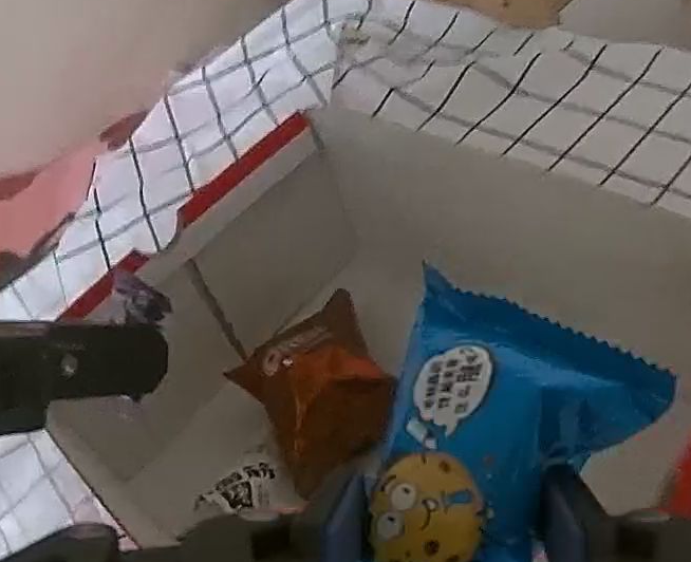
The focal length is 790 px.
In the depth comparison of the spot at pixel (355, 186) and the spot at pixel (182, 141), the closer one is the spot at pixel (355, 186).
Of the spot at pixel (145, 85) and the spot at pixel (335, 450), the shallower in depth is the spot at pixel (335, 450).
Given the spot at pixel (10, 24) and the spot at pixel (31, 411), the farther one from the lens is the spot at pixel (10, 24).
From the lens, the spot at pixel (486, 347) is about 14.1 centimeters away.
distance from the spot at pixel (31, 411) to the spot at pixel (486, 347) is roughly 8.4 centimeters
